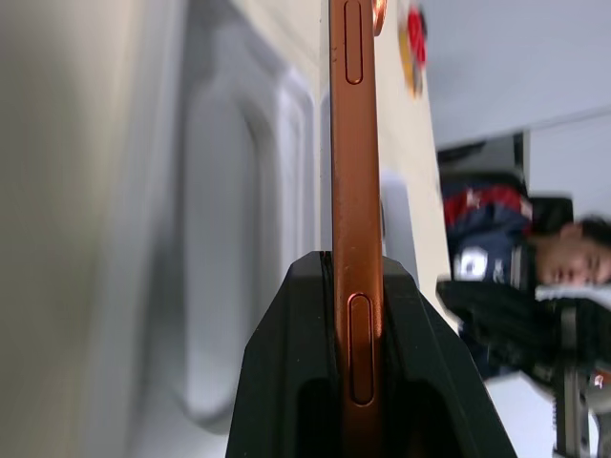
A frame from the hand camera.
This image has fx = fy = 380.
| the phone at (356,143) distance to camera | 73 mm |
| point-to-point distance the person at (562,258)–the phone at (356,143) | 1048 mm |
| sensor-to-point (518,331) distance | 189 mm |
| camera range to the person at (562,258) | 914 mm |
